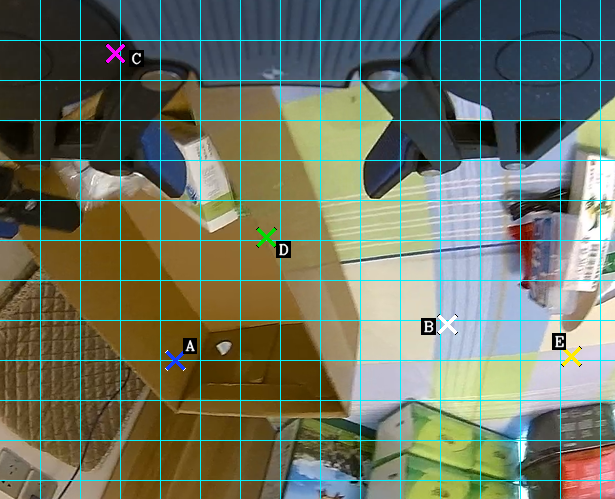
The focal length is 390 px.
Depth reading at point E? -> 0.414 m
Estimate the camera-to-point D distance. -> 0.225 m
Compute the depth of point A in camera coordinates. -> 0.428 m
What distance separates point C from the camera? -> 0.051 m
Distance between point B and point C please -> 0.437 m
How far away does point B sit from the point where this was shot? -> 0.424 m
